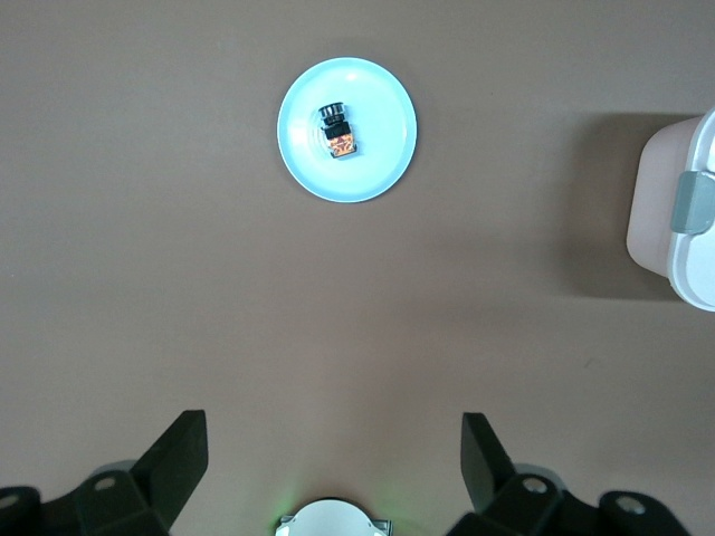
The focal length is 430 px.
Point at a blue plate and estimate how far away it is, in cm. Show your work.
Pixel: (381, 117)
Edges: (346, 58), (346, 202)
Apparent span = 202 - 58 = 144 px
Physical span ≈ 18.6 cm
Distance = focal length × physical span / apparent span = 430 × 18.6 / 144 = 55.5 cm
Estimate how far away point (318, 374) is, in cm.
67.1
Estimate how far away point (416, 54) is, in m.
0.570
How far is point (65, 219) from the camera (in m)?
0.627
